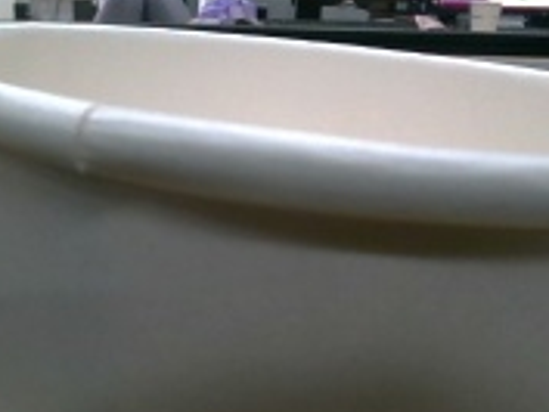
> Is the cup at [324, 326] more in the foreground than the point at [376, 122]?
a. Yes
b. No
a.
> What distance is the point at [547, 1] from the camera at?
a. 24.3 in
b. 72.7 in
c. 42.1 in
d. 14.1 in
b.
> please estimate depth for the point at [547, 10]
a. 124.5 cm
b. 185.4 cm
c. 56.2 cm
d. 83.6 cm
b.
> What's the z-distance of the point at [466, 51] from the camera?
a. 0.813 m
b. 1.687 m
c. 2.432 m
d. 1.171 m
d.
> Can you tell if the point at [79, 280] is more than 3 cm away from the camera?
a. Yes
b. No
a.
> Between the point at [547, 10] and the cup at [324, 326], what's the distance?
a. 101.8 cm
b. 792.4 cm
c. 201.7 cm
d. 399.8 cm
c.
